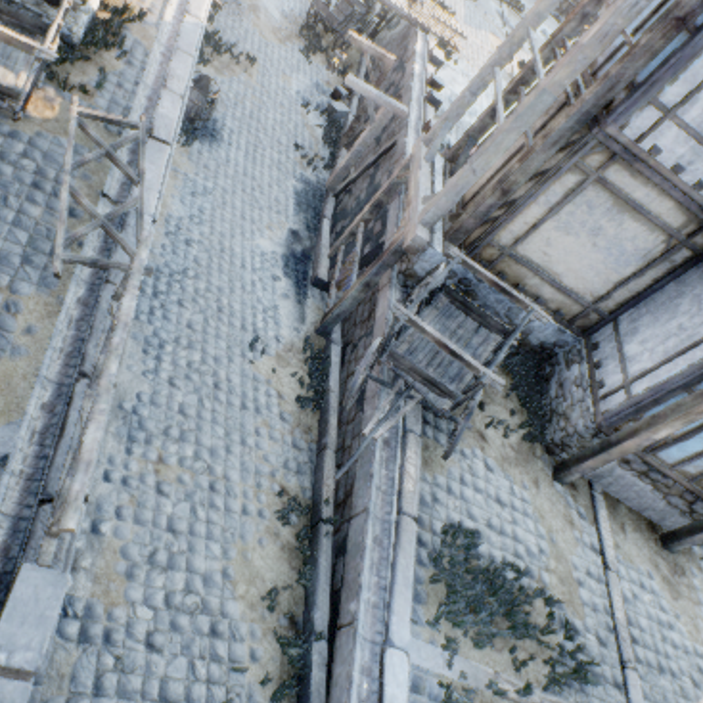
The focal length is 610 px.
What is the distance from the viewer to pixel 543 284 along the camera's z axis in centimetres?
1103

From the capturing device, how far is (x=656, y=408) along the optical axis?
9.79 m

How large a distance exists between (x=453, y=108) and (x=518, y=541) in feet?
26.0

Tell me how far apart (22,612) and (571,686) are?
6.97m

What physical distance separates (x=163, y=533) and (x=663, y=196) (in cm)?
871

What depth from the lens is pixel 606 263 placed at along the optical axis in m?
10.6

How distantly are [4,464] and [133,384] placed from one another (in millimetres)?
3479

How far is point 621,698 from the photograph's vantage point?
8.73m

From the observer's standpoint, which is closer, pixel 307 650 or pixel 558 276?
pixel 307 650

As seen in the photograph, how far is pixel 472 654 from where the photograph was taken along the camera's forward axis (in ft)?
25.2

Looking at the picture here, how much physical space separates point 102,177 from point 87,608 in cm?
564

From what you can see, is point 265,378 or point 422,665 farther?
point 265,378

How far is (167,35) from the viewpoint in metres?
11.3

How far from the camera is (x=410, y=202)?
1140 cm

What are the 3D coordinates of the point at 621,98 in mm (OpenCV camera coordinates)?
(3736, -3544, 8816)

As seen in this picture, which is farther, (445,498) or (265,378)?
(265,378)

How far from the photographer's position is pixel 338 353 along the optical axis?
1224 centimetres

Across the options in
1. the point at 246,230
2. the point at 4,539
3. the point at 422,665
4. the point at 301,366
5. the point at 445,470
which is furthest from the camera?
the point at 246,230

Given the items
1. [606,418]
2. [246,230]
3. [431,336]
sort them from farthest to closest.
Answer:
[246,230] → [606,418] → [431,336]

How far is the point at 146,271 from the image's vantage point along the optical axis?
7.64 metres

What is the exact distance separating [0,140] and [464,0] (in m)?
22.4

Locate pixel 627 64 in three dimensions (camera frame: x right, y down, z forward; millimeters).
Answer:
(3656, -3857, 8446)

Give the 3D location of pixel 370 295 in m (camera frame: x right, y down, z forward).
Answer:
(0.34, -1.12, 12.33)
